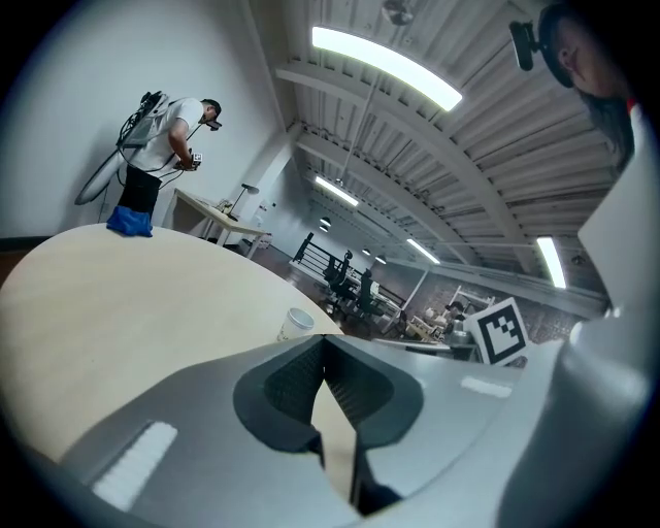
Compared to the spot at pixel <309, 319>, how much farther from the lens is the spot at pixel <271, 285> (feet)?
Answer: 1.0 feet.
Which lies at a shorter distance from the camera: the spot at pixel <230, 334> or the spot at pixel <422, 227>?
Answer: The spot at pixel <230, 334>.
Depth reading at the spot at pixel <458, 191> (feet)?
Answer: 5.9 feet.
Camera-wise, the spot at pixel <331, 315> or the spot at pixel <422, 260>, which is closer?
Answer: The spot at pixel <331, 315>.
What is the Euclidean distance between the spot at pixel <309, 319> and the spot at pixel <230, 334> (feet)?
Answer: 0.6 feet.
